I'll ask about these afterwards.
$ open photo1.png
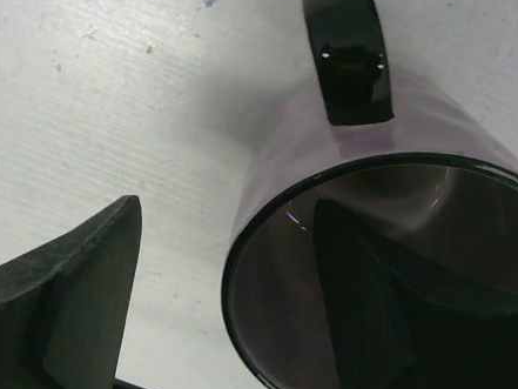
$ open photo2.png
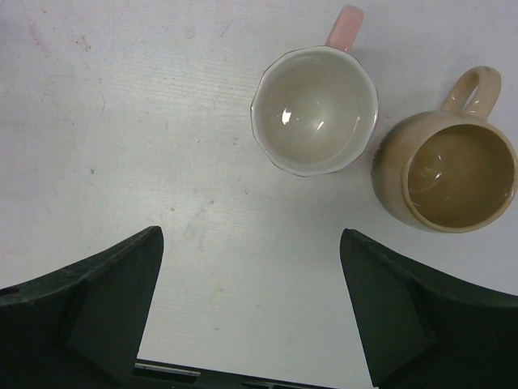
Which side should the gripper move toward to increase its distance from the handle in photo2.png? left
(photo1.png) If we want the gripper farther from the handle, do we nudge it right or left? left
